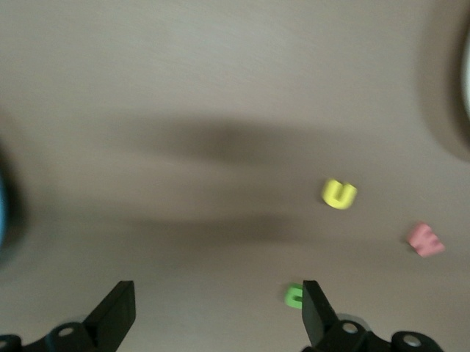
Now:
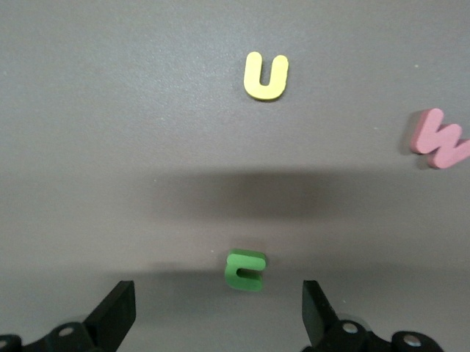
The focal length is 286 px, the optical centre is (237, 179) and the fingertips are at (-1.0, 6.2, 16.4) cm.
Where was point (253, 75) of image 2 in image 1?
[330, 192]
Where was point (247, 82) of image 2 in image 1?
[326, 196]
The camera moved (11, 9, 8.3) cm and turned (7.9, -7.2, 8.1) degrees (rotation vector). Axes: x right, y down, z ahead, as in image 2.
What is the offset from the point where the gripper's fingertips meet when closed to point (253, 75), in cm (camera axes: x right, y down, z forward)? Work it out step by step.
Match in image 1: (330, 192)
Lens distortion: small
Without the rotation = (330, 192) rotated by (-7.9, 7.2, -8.1) degrees = (377, 217)
Disparity in y = 217 − 75 = 142 px
Pixels from centre = 217 − 179 = 38 px
Depth = (focal length × move down − pixels from centre × move ahead) ÷ disparity = (286 × 9 − 38 × 8.3) ÷ 142 = (2574 − 315.4) ÷ 142 = 2258.6 ÷ 142 = 15.9 cm
Right of the camera = (x − centre x) × depth ÷ focal length = (253 − 237) × 15.9 ÷ 286 = 0.9 cm
Down from the camera = (y − centre y) × depth ÷ focal length = (75 − 179) × 15.9 ÷ 286 = -5.8 cm
Offset = (right, down, depth) − fingertips = (0.9, -5.8, 15.9) − (-1.0, 6.2, 16.4) = (1.9, -12.0, -0.5) cm
Between the fingers? no
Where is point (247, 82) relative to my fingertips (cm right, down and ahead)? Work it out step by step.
Match in image 1: (326, 196)
Lens distortion: small
Without the rotation = (326, 196) rotated by (-7.9, 7.2, -8.1) degrees = (373, 222)
Disparity in y = 222 − 82 = 140 px
Pixels from centre = 222 − 179 = 43 px
Depth = (focal length × move down − pixels from centre × move ahead) ÷ disparity = (286 × 9 − 43 × 8.3) ÷ 140 = (2574 − 356.9) ÷ 140 = 2217.1 ÷ 140 = 15.8 cm
Right of the camera = (x − centre x) × depth ÷ focal length = (247 − 237) × 15.8 ÷ 286 = 0.6 cm
Down from the camera = (y − centre y) × depth ÷ focal length = (82 − 179) × 15.8 ÷ 286 = -5.4 cm
Offset = (right, down, depth) − fingertips = (0.6, -5.4, 15.8) − (-1.0, 6.2, 16.4) = (1.6, -11.6, -0.6) cm
Between the fingers? no
